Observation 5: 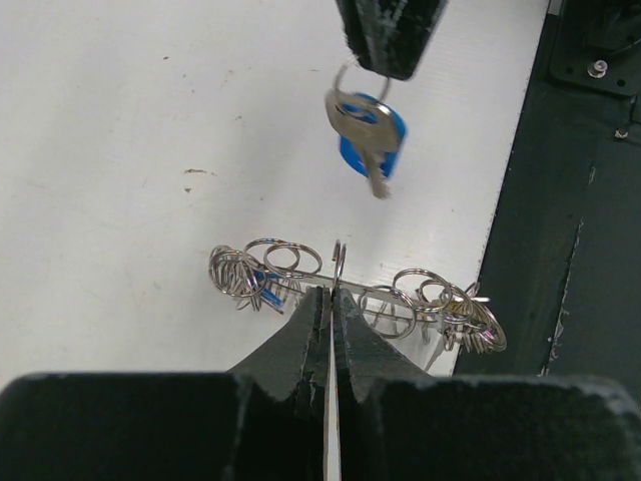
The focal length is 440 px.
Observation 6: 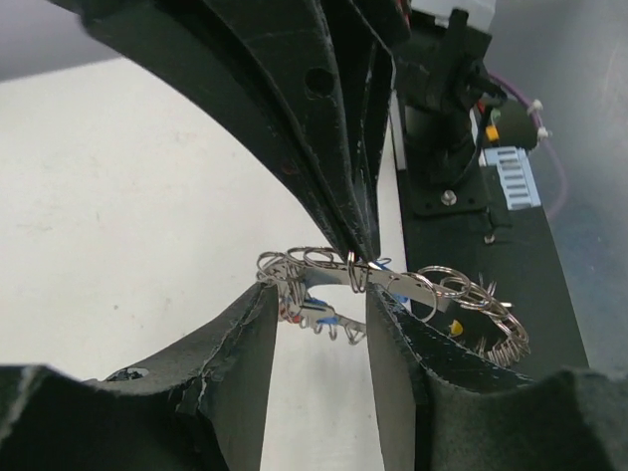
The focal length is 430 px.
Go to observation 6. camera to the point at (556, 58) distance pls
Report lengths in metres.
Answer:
0.470
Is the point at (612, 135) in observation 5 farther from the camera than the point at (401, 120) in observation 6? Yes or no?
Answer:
No
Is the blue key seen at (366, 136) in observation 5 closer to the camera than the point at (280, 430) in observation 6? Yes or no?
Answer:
Yes
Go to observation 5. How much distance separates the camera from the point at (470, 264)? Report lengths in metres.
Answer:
0.316
